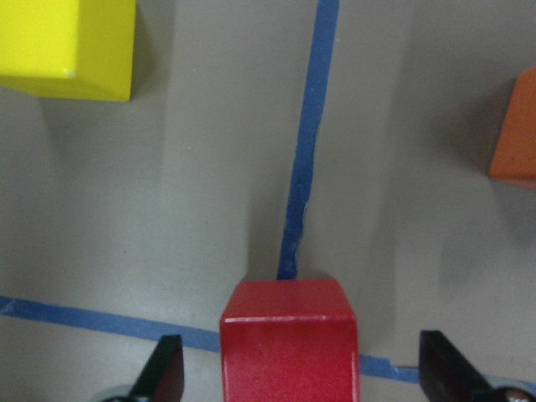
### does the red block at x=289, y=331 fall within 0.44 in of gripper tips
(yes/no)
No

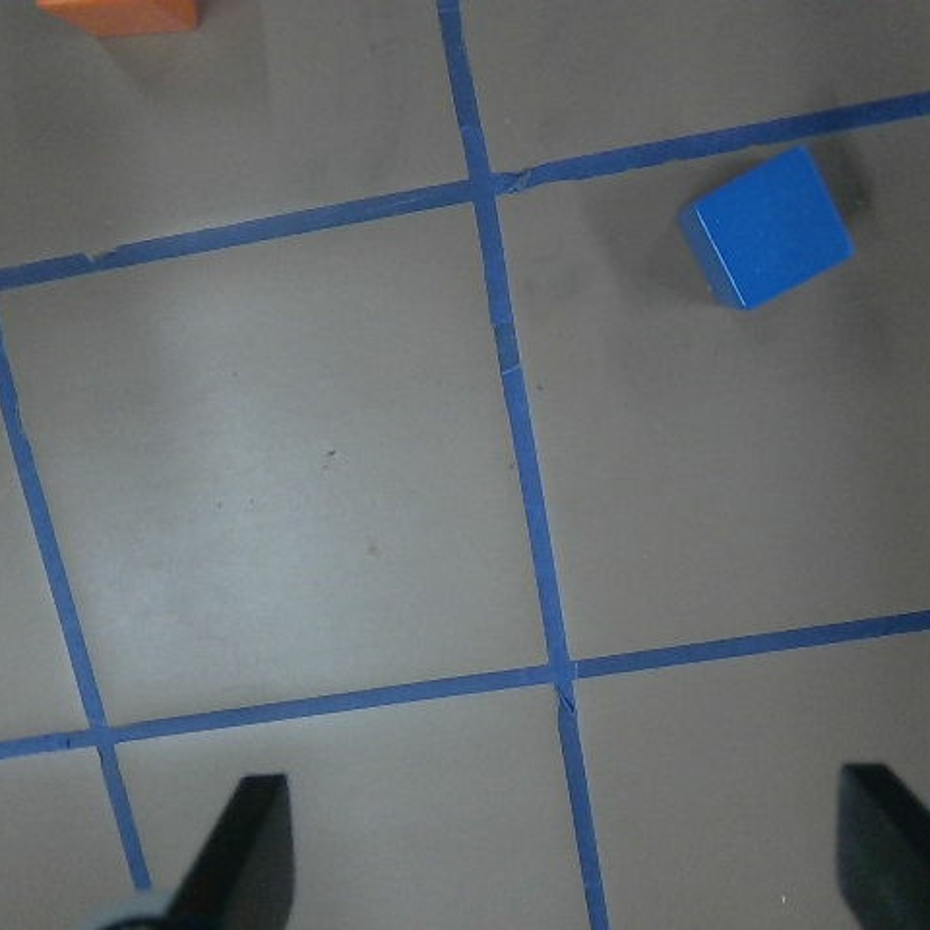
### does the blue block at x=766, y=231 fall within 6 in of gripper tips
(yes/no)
No

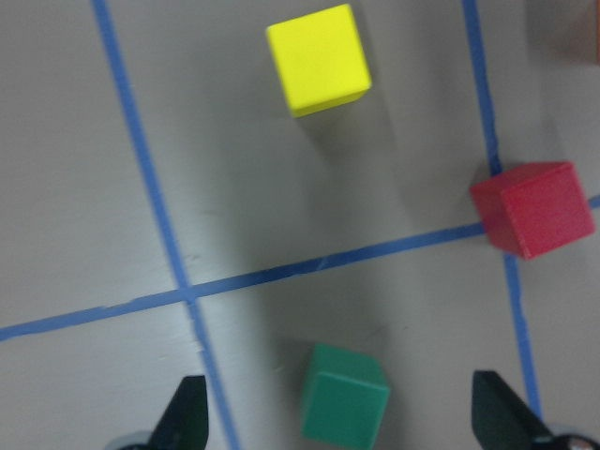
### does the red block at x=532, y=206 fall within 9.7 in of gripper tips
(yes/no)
Yes

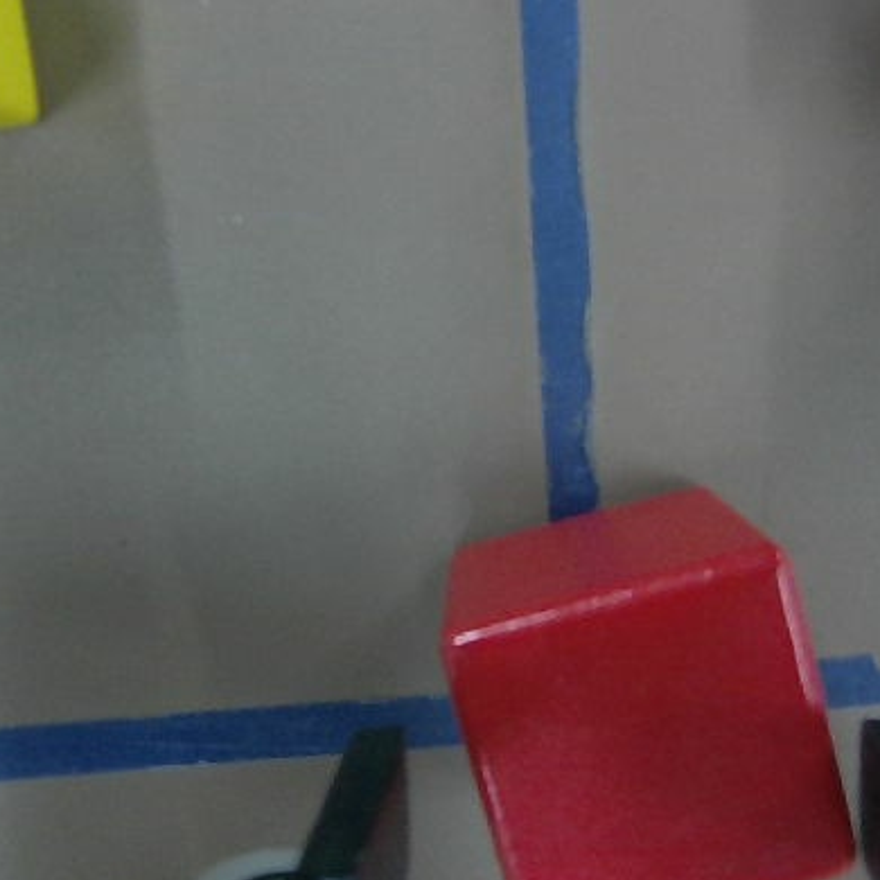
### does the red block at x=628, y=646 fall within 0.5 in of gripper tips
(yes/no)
No

